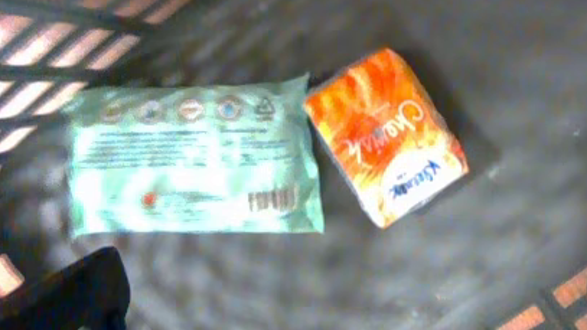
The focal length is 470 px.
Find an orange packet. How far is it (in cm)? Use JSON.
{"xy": [391, 141], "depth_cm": 22.4}
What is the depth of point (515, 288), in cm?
25.3
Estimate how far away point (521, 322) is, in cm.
23.6
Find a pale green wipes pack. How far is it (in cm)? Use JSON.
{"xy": [195, 163], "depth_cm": 22.3}
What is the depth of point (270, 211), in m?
0.229
